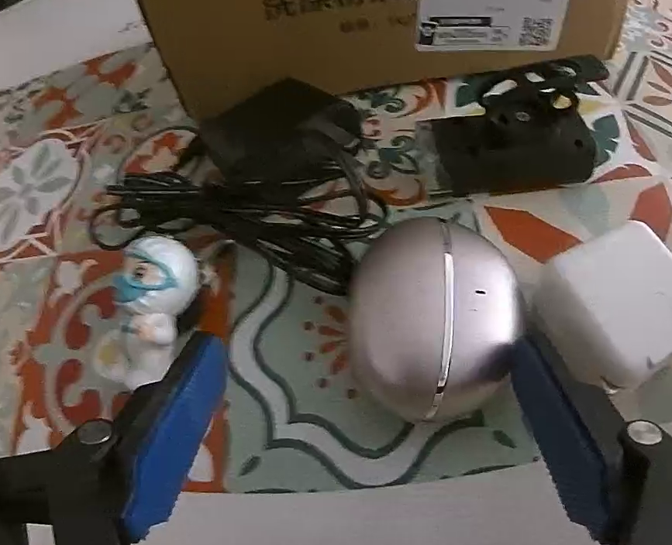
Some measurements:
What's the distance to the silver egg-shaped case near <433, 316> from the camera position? About 123 millimeters.
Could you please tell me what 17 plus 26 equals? Forty-three
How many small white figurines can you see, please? There is one small white figurine.
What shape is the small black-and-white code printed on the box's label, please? Roughly square
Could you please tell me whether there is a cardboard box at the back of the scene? Yes, there is a cardboard box at the back.
